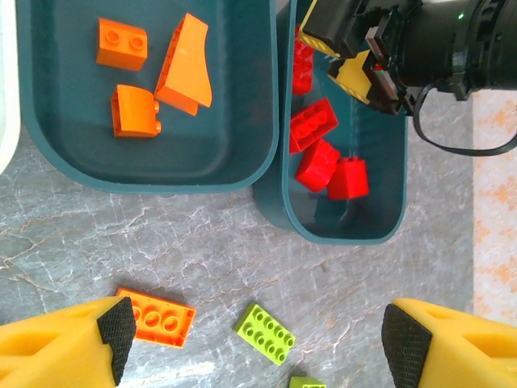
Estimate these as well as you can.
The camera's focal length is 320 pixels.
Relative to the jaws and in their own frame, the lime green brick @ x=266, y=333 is 1 centimetre to the right, 18 centimetres down and 15 centimetres forward.
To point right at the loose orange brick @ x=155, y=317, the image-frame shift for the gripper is down.
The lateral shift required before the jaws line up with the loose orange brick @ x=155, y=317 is 8 centimetres to the left.
